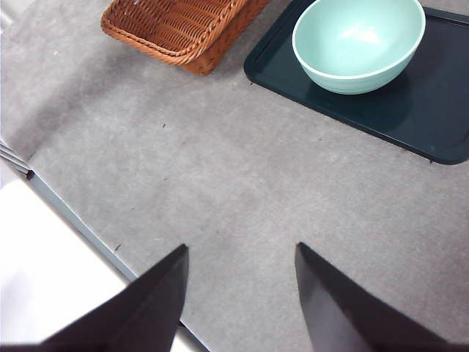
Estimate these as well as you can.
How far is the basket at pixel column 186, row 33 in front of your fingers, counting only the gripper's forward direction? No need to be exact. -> 41 centimetres
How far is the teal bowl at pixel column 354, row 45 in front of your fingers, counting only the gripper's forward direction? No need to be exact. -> 30 centimetres
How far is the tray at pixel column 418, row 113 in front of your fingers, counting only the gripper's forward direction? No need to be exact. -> 22 centimetres
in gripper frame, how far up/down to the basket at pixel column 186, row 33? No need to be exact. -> up 9 centimetres
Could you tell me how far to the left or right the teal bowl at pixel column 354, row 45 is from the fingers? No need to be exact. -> right 13 centimetres
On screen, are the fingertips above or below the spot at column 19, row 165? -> below
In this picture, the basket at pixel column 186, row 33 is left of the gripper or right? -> left
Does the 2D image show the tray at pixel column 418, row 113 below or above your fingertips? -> above
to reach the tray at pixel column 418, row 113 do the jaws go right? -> yes
